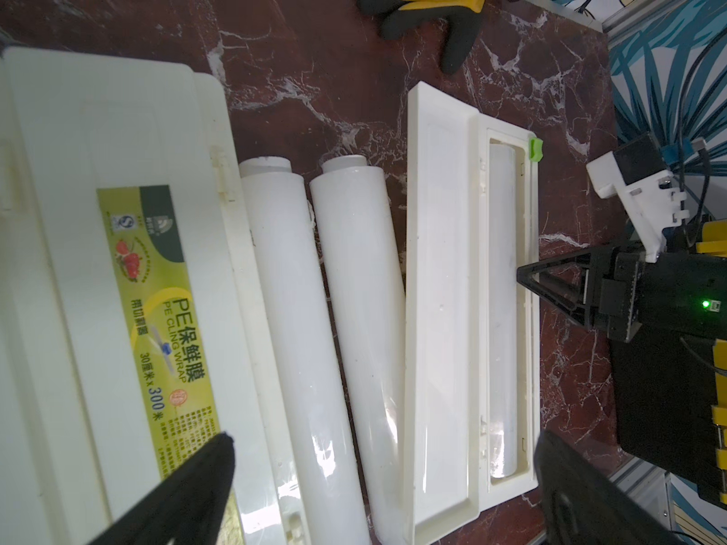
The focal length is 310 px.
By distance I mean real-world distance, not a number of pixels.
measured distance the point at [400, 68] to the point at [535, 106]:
23.2 centimetres
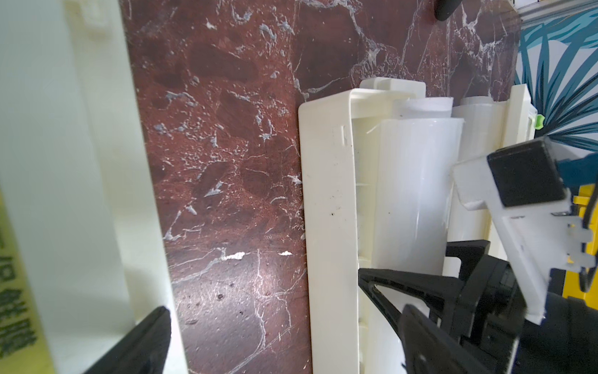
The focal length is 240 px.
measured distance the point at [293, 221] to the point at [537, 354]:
17.6 centimetres
